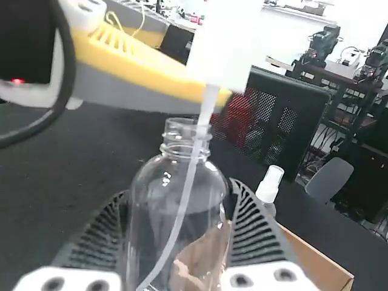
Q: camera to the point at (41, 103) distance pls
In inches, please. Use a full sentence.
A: From the viewpoint of this photo, the point at (41, 103) is 5 in away.
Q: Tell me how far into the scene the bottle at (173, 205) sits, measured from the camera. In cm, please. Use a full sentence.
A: The distance from the camera to the bottle at (173, 205) is 11 cm.
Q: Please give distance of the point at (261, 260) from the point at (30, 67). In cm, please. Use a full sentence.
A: From the point at (261, 260) to the point at (30, 67) it is 11 cm.
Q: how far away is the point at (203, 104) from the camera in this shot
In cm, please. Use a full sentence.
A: The point at (203, 104) is at a depth of 11 cm.
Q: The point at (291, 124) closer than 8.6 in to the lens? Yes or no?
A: no
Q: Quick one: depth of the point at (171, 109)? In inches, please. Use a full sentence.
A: The estimated depth of the point at (171, 109) from the camera is 4 in.
